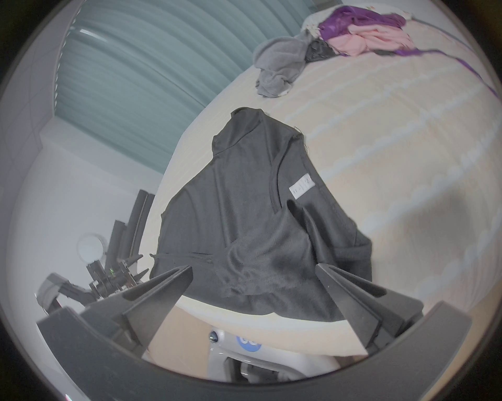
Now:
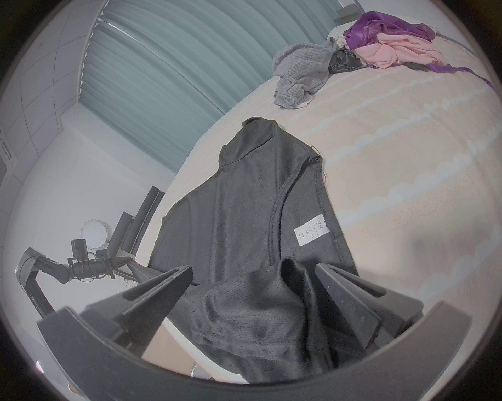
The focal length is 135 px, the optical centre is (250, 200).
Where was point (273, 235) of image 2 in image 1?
[273, 196]
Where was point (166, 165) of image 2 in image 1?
[151, 166]
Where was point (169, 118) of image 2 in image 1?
[149, 118]
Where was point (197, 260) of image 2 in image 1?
[209, 237]
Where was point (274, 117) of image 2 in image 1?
[259, 106]
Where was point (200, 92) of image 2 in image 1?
[178, 88]
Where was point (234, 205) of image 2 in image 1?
[235, 182]
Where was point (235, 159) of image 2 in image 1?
[228, 146]
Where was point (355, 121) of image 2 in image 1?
[327, 104]
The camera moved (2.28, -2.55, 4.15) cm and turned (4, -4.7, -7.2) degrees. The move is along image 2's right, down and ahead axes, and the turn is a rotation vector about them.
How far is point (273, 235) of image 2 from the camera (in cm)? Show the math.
In image 1: (273, 196)
Lens distortion: small
Without the rotation = (273, 196) rotated by (-4, 4.7, 7.2) degrees = (284, 209)
Shift in y = 209 − 235 = -26 px
Pixels from centre = 209 − 200 = 9 px
Depth = (focal length × move down − pixels from centre × move ahead) ÷ shift = (135 × (-2.55) − 9 × 4.15) ÷ (-26) = (-344.25 − 37.35) ÷ (-26) = -381.6 ÷ (-26) = 14.7 cm
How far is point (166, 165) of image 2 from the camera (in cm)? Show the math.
In image 1: (151, 166)
Lens distortion: too large to triangulate
Estimated depth ≈ 232.0 cm
